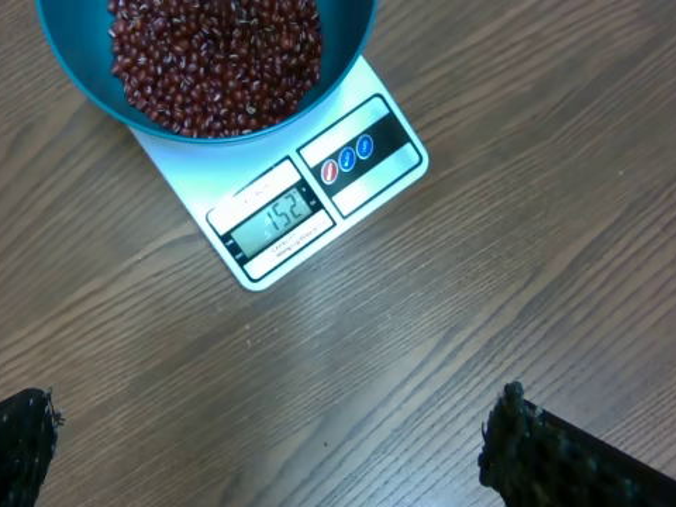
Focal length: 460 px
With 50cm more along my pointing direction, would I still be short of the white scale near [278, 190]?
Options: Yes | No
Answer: No
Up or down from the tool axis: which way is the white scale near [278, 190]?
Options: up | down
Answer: down
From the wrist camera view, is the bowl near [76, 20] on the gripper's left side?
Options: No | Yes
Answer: Yes
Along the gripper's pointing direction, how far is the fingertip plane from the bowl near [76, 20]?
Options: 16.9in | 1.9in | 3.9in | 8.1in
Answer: 8.1in
